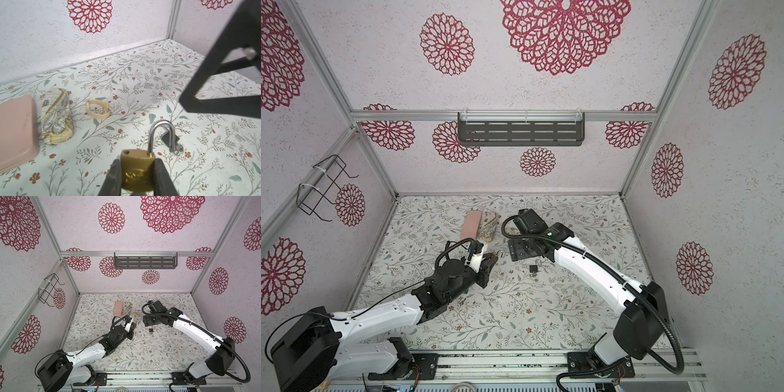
how far between point 242,163 and the brass padlock seen at 137,171
Answer in cm.
31.2
Camera distance of the brass padlock seen at 137,171 (cm)?
8.2
Please report the distance between the lens and point 242,163. Answer in cm.
26.4
